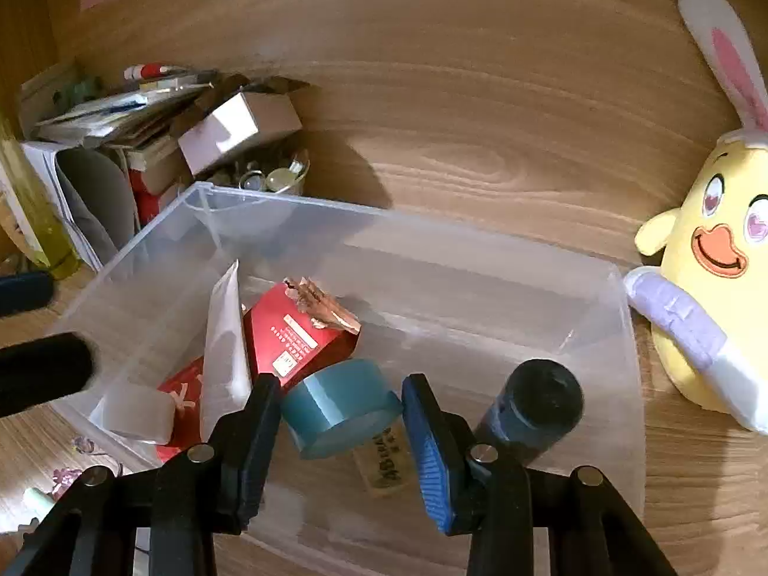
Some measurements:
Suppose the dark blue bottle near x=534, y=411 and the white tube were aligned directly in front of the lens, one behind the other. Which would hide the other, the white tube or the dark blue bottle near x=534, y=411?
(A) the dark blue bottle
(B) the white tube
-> A
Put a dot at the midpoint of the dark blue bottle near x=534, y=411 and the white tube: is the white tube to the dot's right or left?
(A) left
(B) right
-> A
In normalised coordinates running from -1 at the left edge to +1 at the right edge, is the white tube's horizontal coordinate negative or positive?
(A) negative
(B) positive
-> A
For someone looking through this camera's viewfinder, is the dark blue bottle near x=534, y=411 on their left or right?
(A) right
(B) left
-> A
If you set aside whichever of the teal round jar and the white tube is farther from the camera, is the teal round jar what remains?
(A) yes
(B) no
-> A
